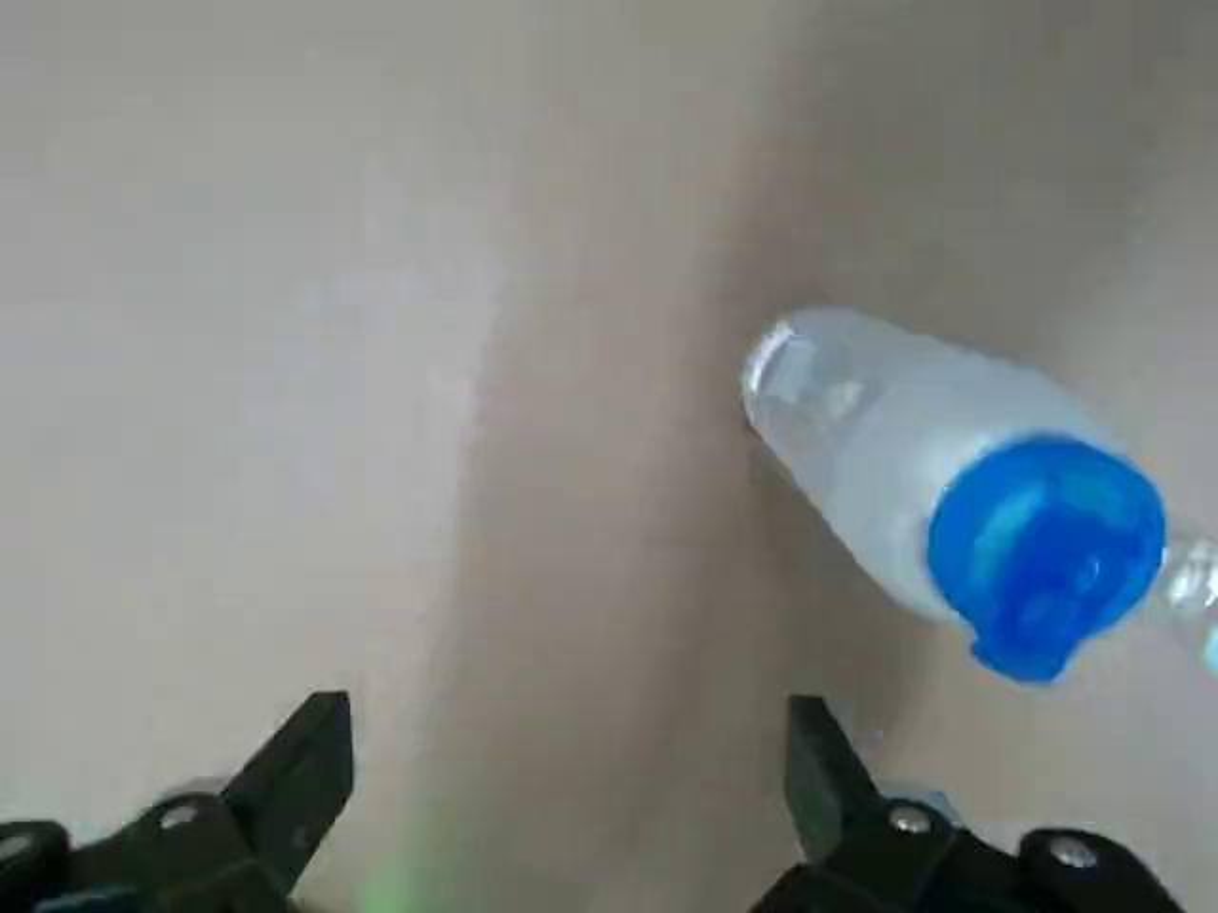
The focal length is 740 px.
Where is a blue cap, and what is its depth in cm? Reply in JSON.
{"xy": [1047, 531], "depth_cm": 19.3}
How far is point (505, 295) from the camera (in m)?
0.427
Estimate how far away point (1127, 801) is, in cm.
54.3
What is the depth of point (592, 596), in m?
0.492
